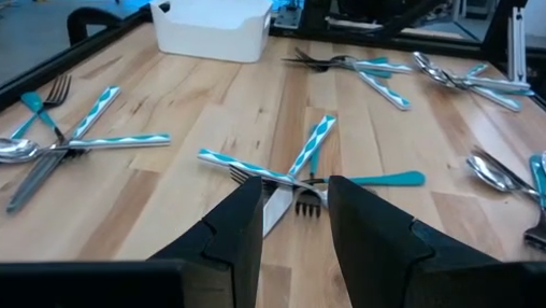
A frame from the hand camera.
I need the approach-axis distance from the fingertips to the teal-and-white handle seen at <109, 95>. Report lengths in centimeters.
Approximately 34.3 cm.

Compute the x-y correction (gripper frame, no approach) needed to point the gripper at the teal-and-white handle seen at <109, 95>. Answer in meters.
Move 0.213 m left and 0.054 m down.

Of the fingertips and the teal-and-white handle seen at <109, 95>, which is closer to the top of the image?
The teal-and-white handle seen at <109, 95> is nearer the top of the image than the fingertips.

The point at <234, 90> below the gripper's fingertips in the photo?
No.

